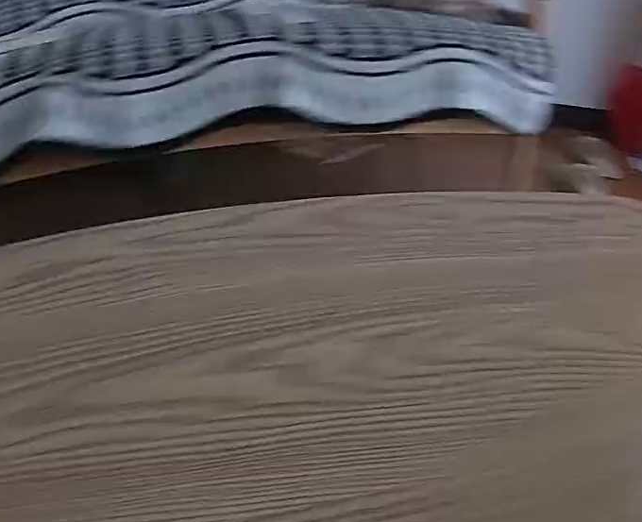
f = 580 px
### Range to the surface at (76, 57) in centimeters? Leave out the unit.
94.6

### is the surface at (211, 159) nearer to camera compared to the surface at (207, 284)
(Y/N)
N

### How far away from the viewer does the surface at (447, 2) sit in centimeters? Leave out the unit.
129.3

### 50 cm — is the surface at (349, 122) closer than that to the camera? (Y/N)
N

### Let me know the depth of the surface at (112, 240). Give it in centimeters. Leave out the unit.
43.5

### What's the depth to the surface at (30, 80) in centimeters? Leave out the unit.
90.4

